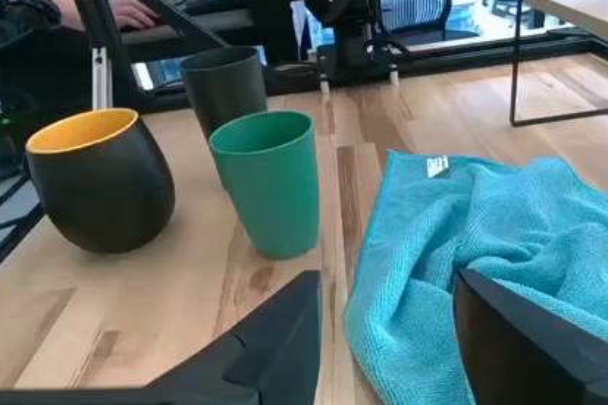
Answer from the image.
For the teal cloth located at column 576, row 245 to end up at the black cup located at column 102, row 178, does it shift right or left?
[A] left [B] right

[A]

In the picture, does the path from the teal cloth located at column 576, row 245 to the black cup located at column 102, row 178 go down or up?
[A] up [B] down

[A]

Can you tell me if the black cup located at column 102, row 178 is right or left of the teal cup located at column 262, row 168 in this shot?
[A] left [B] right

[A]

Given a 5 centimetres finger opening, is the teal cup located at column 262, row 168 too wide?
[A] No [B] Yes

[B]

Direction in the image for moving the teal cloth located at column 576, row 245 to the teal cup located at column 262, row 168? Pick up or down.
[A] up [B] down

[A]

